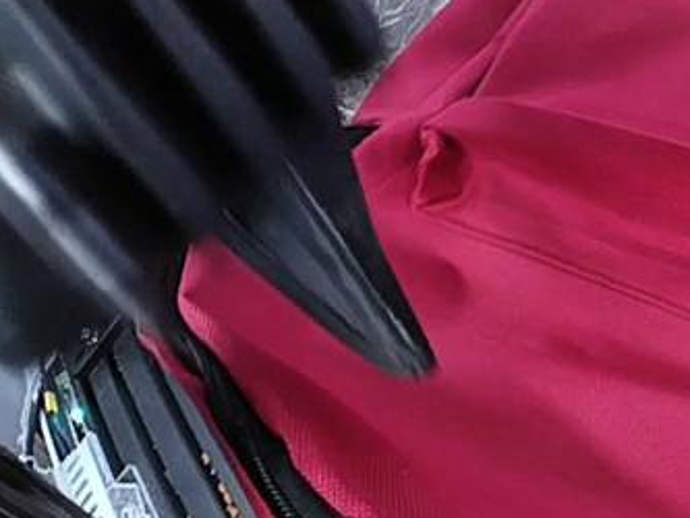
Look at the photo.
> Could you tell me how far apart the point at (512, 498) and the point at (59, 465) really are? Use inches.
They're about 14.0 in apart.
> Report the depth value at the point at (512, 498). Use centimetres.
Roughly 21.6 cm from the viewpoint.
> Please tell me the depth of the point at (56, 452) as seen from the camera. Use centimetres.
It's roughly 46.4 cm from the lens.
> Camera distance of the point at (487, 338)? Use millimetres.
That's 266 mm.
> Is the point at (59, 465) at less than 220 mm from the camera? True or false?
false
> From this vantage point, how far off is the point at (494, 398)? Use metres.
Somewhere near 0.247 m.
